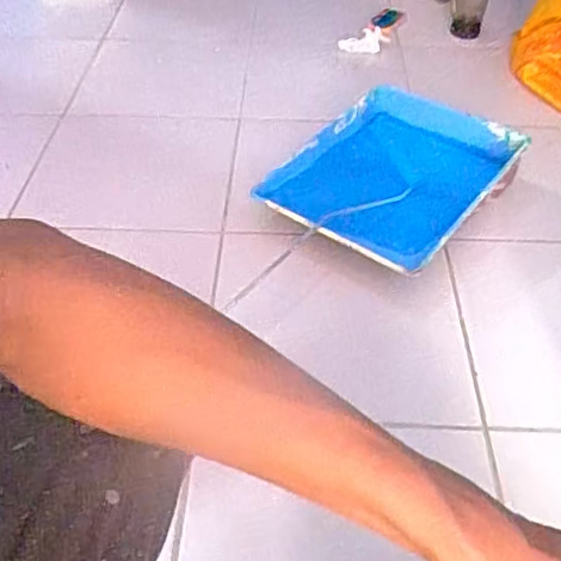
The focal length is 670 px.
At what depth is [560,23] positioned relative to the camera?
3.727 ft

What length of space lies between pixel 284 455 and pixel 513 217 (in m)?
0.768

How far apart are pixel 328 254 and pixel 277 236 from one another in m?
0.106

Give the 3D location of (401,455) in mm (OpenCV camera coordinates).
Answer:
(53, 76, 297)

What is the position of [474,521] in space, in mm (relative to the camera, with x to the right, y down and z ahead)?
(83, 102, 290)

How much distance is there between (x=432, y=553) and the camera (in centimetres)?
29.0

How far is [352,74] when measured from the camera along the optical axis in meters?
1.282

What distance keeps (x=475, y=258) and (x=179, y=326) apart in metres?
0.686

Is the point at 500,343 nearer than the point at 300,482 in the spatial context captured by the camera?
No

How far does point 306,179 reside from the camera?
932 mm

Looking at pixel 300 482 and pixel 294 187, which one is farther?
pixel 294 187

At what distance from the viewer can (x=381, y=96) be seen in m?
0.996

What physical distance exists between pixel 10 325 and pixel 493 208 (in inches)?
31.19

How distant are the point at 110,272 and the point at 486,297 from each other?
701 mm

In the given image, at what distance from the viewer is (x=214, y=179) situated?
134.2 centimetres

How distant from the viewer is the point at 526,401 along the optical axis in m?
0.898

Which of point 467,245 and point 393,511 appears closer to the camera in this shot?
point 393,511

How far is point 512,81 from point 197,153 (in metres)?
0.589

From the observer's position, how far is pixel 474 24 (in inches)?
50.12

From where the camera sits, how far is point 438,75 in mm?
1226

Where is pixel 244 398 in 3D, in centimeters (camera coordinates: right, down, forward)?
(-1.6, 5.1, 29.5)
